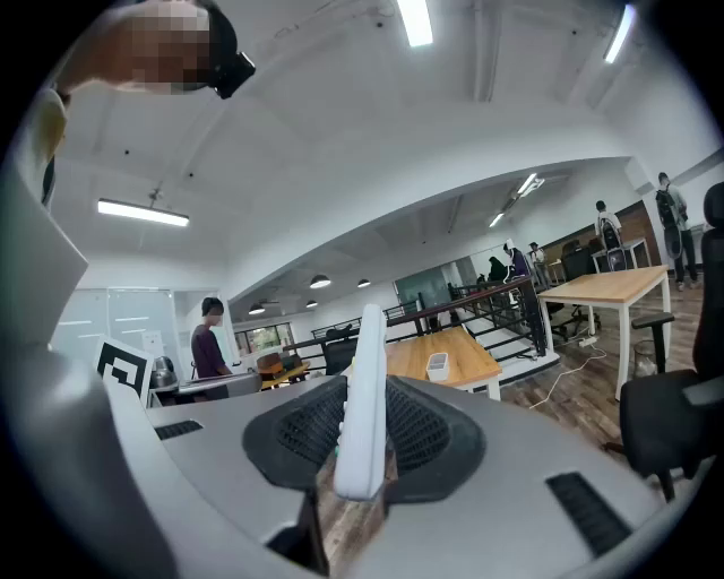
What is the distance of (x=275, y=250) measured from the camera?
2853 millimetres

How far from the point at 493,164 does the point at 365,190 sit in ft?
5.919

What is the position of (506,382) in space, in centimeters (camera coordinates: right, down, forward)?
(168.7, 109.2, 153.8)

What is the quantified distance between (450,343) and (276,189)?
372.4 centimetres

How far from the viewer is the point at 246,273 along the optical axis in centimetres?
318.8

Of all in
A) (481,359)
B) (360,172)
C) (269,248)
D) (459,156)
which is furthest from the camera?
(269,248)

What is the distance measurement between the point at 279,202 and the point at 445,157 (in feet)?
9.343

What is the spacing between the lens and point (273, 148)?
2220mm

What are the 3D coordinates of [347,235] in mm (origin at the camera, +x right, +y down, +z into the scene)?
(-237, -810, 2436)

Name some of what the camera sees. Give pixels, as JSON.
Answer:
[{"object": "container", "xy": [439, 365]}, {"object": "remote control", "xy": [365, 385]}]

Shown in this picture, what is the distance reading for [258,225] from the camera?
9.946ft

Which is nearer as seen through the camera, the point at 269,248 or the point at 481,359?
the point at 481,359

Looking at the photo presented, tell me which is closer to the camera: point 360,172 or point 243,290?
point 360,172

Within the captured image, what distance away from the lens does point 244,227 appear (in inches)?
126.17

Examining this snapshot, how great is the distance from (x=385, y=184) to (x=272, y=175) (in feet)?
7.407

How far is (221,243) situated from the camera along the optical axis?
351.8cm

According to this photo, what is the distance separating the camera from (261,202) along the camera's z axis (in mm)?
2964

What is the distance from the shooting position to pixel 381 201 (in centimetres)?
217.1
